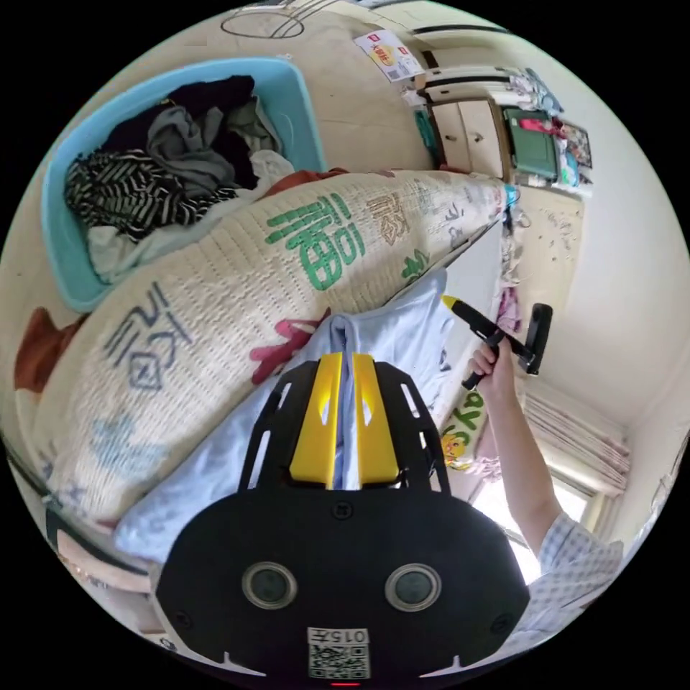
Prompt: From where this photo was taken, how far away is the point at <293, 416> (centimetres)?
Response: 8.0cm.

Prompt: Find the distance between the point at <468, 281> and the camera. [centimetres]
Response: 49.2cm.

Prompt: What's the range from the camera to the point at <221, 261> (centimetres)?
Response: 12.8cm.

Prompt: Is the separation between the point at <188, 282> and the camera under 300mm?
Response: Yes.

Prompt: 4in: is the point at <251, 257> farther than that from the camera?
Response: Yes.

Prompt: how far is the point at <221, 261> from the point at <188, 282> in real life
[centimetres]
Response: 3.0cm.

